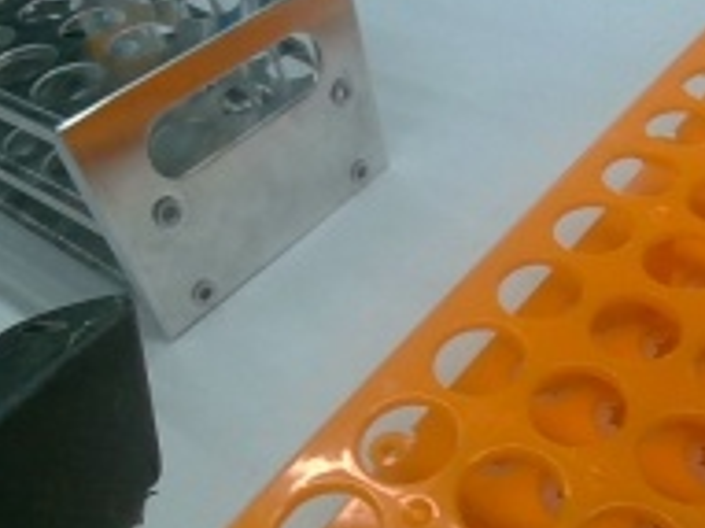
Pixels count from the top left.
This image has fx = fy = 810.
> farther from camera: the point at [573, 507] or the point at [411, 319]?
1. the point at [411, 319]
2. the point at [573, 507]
1.
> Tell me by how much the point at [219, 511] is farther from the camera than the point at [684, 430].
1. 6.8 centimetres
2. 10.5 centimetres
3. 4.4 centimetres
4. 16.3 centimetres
1.
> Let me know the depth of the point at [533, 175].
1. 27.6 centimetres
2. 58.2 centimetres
1.
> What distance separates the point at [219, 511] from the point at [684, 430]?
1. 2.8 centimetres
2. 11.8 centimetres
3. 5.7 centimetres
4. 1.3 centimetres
2.
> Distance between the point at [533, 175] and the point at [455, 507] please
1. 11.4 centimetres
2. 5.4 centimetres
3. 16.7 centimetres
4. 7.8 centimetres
3.
